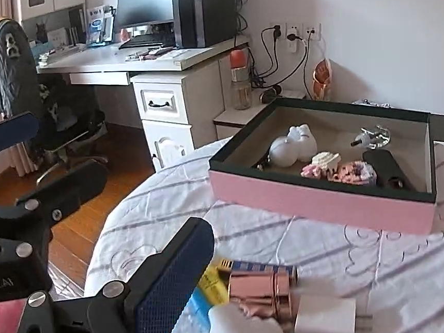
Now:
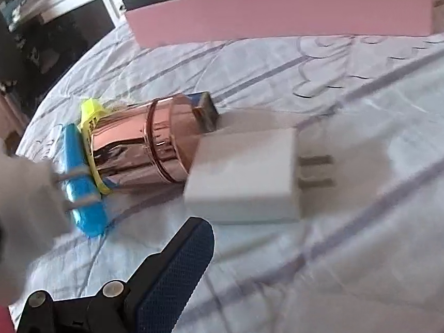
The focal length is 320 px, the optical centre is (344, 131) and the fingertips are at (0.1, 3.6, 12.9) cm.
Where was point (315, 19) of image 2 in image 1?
[356, 216]
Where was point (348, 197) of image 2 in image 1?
out of view
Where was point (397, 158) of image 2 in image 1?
[405, 316]
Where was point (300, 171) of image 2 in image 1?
[353, 320]
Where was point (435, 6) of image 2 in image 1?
[435, 209]
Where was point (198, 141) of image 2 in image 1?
[299, 299]
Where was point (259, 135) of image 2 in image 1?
[334, 300]
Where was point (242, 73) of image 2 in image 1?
[309, 249]
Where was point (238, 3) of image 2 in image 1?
[304, 196]
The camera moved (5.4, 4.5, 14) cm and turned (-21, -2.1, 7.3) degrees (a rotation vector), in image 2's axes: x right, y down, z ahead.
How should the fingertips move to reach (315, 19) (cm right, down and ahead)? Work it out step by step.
Same point in image 1: (356, 216)
Lens distortion: too large to triangulate
Depth by eye ≈ 22.7 cm
Right of the camera ≈ -2.1 cm
Down from the camera ≈ -8.4 cm
From the fingertips = (right, down, depth) - fingertips = (-2.1, -8.4, 22.7) - (0.1, 3.6, 12.9) = (-2.2, -12.0, 9.8) cm
Would closing now pinch that exact spot? no
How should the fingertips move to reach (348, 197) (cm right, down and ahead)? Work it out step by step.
Same point in image 1: out of view, so can't triangulate
Depth by eye ≈ 13.5 cm
Right of the camera = (x - centre x) × depth / focal length = (348 - 344) × 13.5 / 320 = 0.2 cm
Down from the camera = (y - centre y) × depth / focal length = (197 - 131) × 13.5 / 320 = 2.8 cm
From the fingertips = (right, down, depth) - fingertips = (0.2, 2.8, 13.5) - (0.1, 3.6, 12.9) = (0.1, -0.8, 0.6) cm
Would closing now pinch that exact spot? maybe
